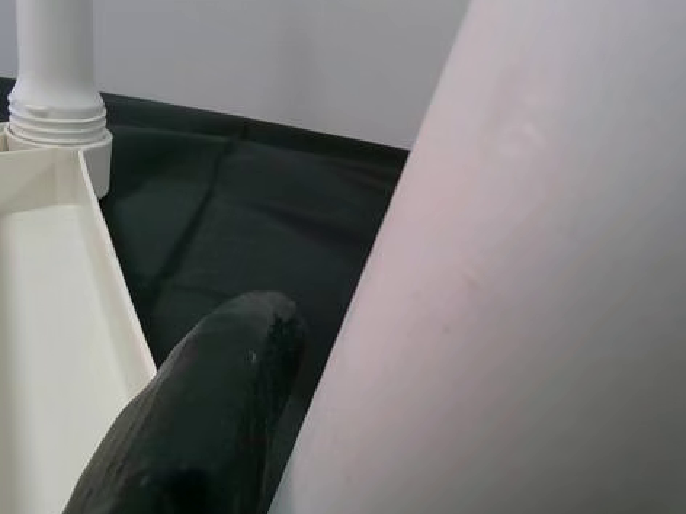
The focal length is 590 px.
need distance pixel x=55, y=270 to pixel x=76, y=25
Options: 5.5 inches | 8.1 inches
5.5 inches
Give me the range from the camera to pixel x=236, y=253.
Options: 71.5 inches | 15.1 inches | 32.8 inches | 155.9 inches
15.1 inches
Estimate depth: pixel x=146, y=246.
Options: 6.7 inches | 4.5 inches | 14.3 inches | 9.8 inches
14.3 inches
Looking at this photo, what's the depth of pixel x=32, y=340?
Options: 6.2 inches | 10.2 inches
10.2 inches
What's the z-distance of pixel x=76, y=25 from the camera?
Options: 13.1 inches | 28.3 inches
13.1 inches
